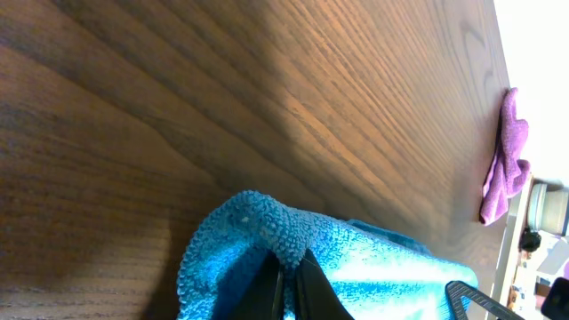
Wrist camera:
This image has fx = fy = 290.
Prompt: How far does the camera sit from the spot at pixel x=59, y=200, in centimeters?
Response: It's roughly 8.9 centimeters from the lens.

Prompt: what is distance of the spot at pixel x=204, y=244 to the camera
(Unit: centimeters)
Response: It's roughly 11.3 centimeters from the lens.

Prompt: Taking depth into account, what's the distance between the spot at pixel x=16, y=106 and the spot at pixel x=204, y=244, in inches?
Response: Straight line: 2.9 inches.

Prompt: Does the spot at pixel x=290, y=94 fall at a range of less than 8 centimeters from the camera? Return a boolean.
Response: false

